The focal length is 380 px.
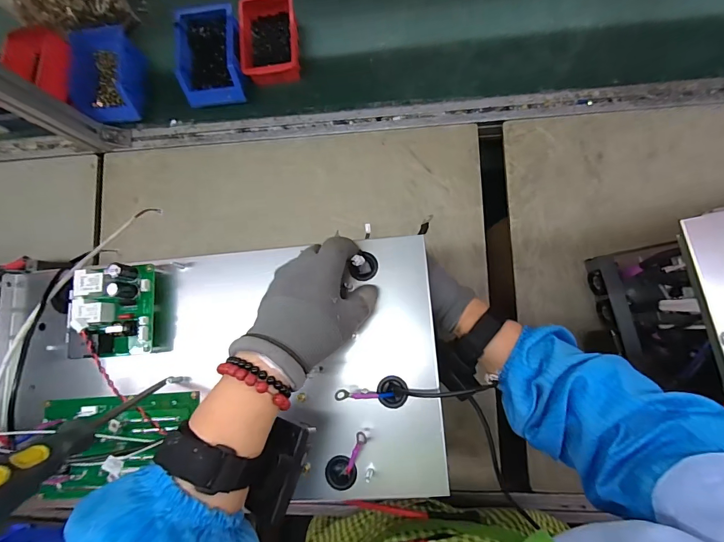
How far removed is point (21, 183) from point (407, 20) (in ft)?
2.67

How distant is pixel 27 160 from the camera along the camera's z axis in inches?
29.92

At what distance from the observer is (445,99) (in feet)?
2.15

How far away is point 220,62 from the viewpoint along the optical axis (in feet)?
2.17

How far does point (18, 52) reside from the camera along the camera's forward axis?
0.65 metres

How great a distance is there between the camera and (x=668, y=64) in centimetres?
59.6

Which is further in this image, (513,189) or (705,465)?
(513,189)

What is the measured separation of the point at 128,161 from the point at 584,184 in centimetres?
82.0

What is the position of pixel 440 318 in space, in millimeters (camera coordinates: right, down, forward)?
(85, 50, 402)

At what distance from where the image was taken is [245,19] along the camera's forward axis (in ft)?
2.21

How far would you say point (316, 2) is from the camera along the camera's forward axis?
2.282 feet

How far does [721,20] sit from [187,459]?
37.98 inches

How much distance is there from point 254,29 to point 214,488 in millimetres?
747

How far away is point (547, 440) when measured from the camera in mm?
343

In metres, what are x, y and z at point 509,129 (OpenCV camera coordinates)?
(0.251, -0.241, 0.631)

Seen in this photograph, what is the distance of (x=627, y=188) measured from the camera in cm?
59.5

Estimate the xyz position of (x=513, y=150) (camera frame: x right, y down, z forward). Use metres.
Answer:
(0.256, -0.205, 0.627)

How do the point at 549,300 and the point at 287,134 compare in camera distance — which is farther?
the point at 287,134

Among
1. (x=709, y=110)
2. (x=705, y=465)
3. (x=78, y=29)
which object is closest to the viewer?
(x=705, y=465)

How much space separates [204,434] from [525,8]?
0.79m

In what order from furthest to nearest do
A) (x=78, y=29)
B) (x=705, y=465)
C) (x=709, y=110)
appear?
(x=78, y=29) → (x=709, y=110) → (x=705, y=465)
